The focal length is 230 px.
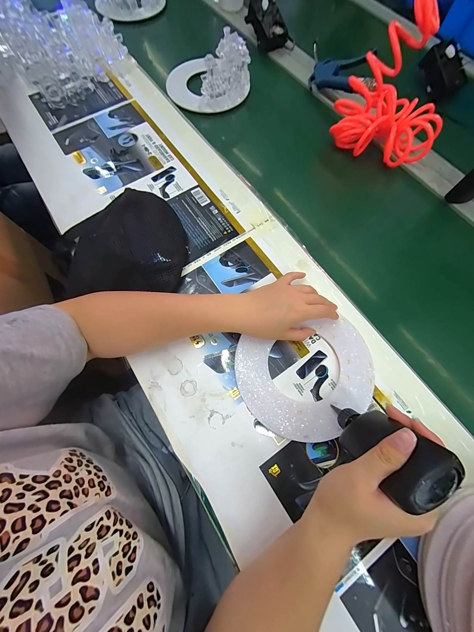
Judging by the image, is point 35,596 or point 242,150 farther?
point 242,150

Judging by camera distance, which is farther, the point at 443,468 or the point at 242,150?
the point at 242,150

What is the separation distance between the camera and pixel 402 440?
186 mm

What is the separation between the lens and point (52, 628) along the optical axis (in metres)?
0.171

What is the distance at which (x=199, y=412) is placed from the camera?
31.7 centimetres

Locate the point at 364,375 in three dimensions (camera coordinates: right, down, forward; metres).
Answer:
(0.181, 0.085, 0.325)

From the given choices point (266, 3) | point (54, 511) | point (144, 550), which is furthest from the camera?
point (266, 3)

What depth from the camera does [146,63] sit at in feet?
2.306

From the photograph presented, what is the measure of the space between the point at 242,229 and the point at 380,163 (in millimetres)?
347

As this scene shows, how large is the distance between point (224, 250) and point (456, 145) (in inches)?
28.32

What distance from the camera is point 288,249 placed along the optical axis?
0.401 m

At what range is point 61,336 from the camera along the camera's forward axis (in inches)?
10.30

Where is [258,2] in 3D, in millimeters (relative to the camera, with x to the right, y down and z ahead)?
(51, -751, 548)

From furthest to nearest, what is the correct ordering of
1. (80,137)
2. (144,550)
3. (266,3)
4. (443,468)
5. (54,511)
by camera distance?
1. (266,3)
2. (80,137)
3. (144,550)
4. (54,511)
5. (443,468)

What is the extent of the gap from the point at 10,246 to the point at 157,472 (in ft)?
1.584

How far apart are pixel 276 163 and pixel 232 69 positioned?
214 millimetres

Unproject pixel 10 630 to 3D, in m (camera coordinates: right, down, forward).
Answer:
(-0.158, 0.219, 0.159)

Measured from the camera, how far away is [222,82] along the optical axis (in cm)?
48.4

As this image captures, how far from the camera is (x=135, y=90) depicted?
555 millimetres

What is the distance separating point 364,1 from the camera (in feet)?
2.216

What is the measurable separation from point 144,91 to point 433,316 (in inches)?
36.31

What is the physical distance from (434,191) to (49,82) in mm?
839

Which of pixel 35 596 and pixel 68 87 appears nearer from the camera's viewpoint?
pixel 35 596
